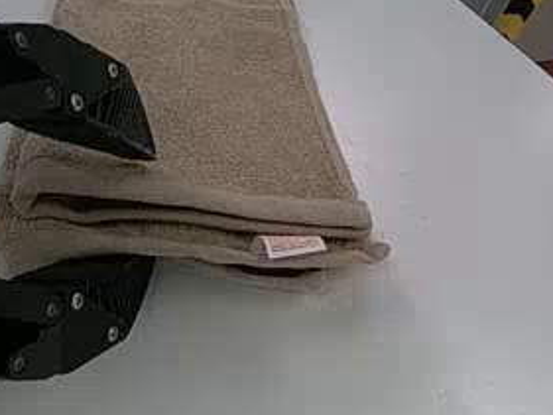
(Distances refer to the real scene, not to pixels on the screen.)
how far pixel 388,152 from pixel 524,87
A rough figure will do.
It's about 20 cm.

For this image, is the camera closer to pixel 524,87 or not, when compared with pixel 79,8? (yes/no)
no

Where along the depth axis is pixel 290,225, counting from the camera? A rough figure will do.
About 21 cm from the camera.

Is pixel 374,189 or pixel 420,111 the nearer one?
Pixel 374,189 is in front.

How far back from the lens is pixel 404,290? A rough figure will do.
I'd say 23 cm.

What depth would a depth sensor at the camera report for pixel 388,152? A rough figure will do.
Somewhere near 29 cm.

